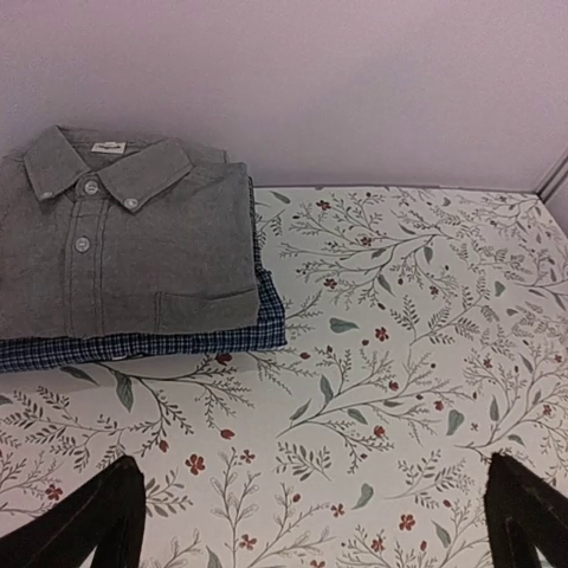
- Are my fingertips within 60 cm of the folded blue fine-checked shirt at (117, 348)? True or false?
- true
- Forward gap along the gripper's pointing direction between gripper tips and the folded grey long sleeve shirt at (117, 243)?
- 20.7 cm
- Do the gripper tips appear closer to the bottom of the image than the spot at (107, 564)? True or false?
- false
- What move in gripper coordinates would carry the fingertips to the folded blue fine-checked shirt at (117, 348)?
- 15.1 cm left, 8.2 cm down, 16.8 cm forward
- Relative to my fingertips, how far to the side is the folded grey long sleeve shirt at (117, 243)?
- 15.2 cm left
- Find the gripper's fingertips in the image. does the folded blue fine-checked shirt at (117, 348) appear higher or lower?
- higher
